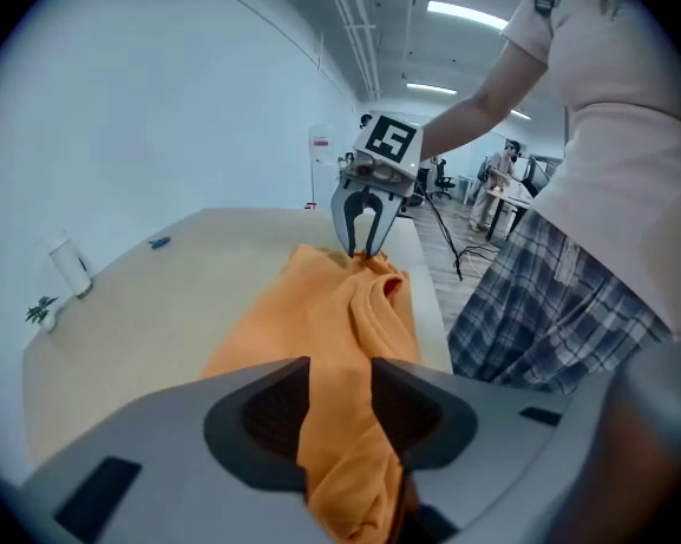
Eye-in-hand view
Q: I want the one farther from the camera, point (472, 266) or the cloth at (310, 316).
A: Point (472, 266).
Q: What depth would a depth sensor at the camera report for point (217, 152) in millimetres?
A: About 758 mm.
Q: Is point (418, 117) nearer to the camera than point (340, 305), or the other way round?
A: Point (340, 305).
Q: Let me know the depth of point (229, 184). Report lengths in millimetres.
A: About 909 mm.
